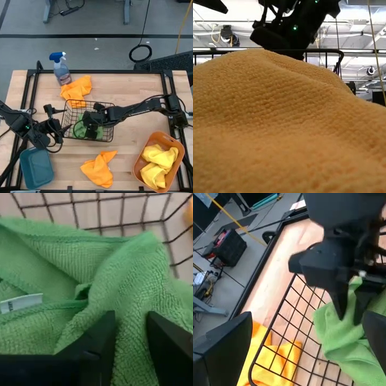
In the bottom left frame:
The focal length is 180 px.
Please say if the white label near (20, 303) is on the left or right of the tool. Reply in plain English. Going by the photo, left.
How far must the fingertips go to be at the green towel near (131, 305)? In metres, please. Reply in plain English. The fingertips are 0.017 m from the green towel near (131, 305).
What's the z-distance of the white label near (20, 303) from the camera? In metres, please. Reply in plain English. Looks like 0.112 m.
Along the gripper frame's vertical axis, how far is the white label near (20, 303) from where the gripper points? In metres, please. Reply in plain English. Go 0.006 m up.
